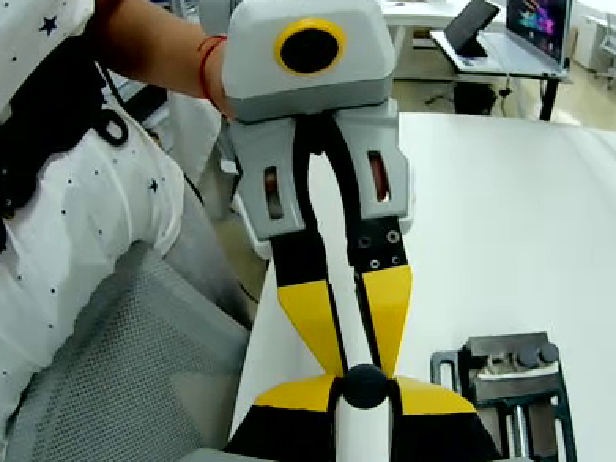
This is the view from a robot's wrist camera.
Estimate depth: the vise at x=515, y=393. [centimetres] 20.6
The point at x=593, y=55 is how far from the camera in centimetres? 225.8
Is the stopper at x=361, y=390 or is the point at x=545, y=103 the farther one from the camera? point at x=545, y=103
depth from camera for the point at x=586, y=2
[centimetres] 220.7
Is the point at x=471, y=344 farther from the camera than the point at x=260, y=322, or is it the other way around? point at x=260, y=322
